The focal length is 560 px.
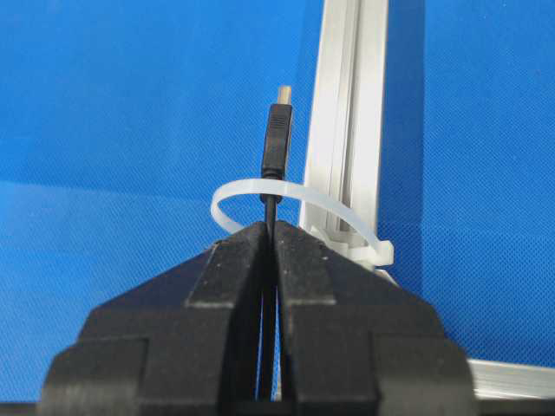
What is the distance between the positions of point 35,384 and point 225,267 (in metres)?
0.145

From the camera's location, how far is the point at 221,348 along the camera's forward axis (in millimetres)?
71

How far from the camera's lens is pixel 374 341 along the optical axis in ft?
0.237

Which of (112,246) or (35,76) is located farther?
(35,76)

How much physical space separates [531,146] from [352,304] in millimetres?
207

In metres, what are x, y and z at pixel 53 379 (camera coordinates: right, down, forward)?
(-0.026, 0.019, 0.066)

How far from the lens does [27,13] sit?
0.300 m

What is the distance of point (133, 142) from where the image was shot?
0.857 feet

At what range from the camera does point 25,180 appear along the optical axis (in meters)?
0.253

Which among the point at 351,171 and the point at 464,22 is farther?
the point at 464,22

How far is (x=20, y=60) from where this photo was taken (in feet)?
0.936

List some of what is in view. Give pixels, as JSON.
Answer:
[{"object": "wire", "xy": [276, 156]}]

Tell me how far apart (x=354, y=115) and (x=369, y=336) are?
17.2cm

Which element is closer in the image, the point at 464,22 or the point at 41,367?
the point at 41,367

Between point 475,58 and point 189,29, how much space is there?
0.476ft

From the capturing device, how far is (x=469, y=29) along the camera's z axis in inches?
11.28

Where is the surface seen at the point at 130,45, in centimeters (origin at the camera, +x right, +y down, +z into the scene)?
(-7.3, -8.7, 28.8)

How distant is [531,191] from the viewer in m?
0.245
